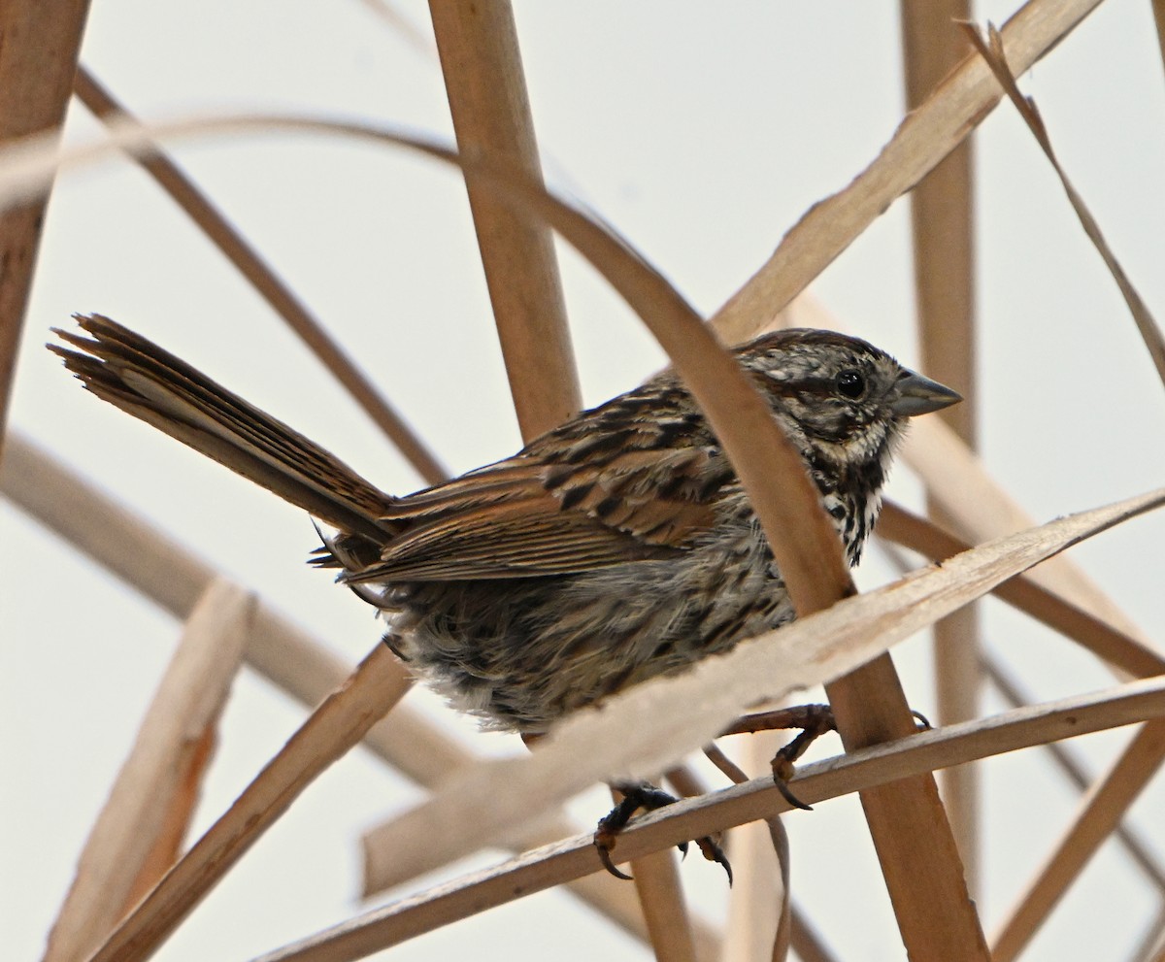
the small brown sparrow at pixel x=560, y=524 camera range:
32 centimeters
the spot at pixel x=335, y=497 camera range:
31 centimeters
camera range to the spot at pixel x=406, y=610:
32 centimeters
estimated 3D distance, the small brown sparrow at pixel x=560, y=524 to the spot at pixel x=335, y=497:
4 centimeters
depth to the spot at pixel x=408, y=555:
31 centimeters
